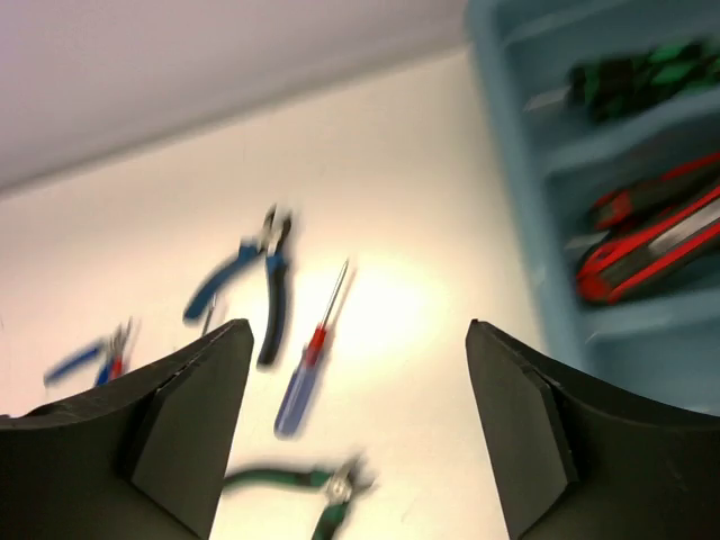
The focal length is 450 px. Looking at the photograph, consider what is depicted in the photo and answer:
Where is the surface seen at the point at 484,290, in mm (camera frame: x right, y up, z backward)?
(105, -19, -363)

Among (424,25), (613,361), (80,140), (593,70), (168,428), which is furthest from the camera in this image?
(80,140)

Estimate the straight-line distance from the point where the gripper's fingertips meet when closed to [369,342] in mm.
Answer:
243

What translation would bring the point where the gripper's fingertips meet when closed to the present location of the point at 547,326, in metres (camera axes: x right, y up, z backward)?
(0.112, -0.013, -0.109)

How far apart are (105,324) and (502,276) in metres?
0.434

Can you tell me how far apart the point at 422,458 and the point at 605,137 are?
0.898 feet

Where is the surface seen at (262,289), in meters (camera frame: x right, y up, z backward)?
(-0.092, -0.021, -0.438)

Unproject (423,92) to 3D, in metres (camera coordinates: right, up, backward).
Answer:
(0.065, 0.168, -0.424)

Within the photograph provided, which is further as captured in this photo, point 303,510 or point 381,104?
point 381,104

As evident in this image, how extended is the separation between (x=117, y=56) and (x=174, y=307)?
0.858ft

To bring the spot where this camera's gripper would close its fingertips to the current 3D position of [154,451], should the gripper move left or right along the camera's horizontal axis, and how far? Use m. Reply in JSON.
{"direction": "left", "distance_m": 0.037}

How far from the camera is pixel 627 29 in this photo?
33.9 cm

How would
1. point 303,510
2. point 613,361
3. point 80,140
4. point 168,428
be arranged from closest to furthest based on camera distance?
1. point 168,428
2. point 613,361
3. point 303,510
4. point 80,140

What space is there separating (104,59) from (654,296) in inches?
20.75

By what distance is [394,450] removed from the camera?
1.182ft

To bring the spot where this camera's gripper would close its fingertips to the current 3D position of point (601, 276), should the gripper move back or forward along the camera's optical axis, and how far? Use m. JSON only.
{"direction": "forward", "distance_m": 0.140}

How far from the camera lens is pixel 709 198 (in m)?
0.280

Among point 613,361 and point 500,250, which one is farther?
point 500,250

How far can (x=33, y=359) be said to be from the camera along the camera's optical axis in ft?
1.748

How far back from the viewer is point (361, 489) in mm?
363

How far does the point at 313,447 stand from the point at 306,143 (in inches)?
11.60

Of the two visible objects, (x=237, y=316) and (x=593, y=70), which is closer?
(x=593, y=70)

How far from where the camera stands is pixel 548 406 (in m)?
0.082

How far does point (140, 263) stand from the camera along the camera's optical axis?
1.657 ft

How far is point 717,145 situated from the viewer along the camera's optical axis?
0.286 m

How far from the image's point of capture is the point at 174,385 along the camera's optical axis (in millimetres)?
90

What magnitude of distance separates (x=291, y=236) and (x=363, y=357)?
140mm
